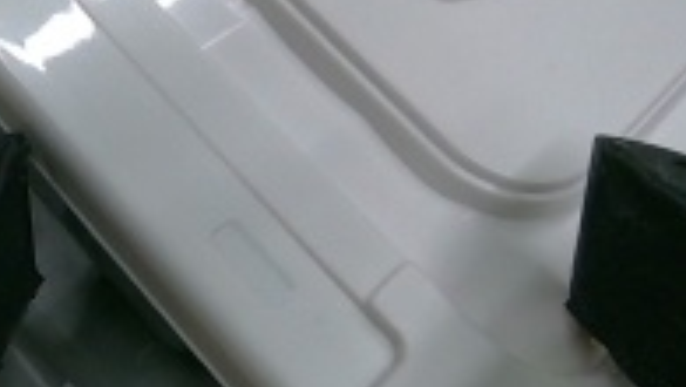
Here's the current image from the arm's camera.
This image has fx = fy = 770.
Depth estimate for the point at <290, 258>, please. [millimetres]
94

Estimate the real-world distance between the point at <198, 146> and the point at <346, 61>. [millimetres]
27

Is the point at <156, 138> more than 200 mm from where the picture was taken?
No.

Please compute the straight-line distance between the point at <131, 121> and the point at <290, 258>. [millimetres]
27

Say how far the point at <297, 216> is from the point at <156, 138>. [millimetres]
21

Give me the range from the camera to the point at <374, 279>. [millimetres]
95

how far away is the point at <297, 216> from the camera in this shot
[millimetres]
96

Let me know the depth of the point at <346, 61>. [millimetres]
110

